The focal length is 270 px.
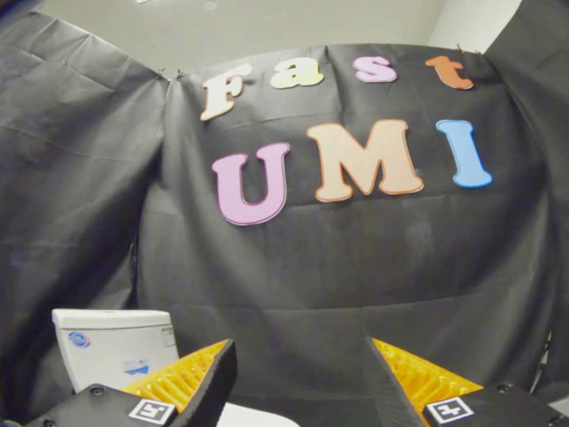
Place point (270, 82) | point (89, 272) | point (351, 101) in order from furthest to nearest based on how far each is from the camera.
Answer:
1. point (270, 82)
2. point (351, 101)
3. point (89, 272)

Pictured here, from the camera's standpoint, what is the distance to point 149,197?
97.3 cm

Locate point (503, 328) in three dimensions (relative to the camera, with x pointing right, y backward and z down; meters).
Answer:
(0.640, -0.509, 0.369)

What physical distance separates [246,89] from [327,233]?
769 millimetres

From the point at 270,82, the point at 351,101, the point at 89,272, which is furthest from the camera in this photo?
the point at 270,82

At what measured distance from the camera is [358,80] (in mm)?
877

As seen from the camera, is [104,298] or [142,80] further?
[142,80]

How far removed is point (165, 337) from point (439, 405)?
27.63 inches

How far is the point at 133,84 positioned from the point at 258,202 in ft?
3.063

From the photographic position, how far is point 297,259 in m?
0.761

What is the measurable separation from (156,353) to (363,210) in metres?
0.727

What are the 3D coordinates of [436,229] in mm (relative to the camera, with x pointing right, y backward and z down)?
(430, -665, 44)

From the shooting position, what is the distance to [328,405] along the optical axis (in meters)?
0.579

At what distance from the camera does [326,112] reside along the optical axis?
854 millimetres

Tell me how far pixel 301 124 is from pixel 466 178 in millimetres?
580

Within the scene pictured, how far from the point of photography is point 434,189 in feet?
2.288

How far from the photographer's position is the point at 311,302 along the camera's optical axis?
28.03 inches

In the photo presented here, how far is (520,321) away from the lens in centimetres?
49.1

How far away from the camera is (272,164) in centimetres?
86.0

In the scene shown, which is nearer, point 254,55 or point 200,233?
point 200,233

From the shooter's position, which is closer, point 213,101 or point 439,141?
point 439,141

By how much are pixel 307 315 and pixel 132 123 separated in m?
1.099

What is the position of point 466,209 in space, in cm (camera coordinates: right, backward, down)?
(53.3, -65.6, -2.8)
